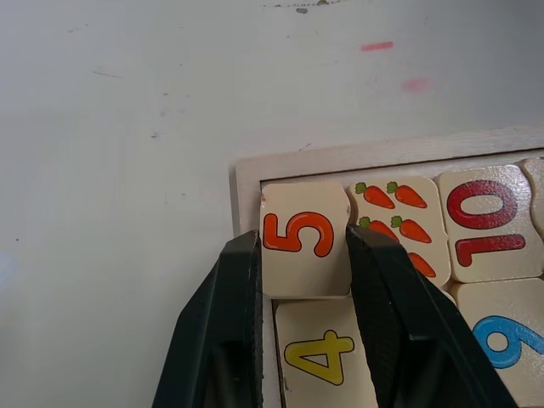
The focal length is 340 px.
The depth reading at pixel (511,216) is 104 mm.
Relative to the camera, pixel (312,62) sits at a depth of 125 mm.
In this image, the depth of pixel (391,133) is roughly 118 mm.
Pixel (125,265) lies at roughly 118 mm from the camera.
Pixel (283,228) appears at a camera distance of 106 mm.
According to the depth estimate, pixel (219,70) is 128 mm from the camera.
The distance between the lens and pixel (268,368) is 104 mm.
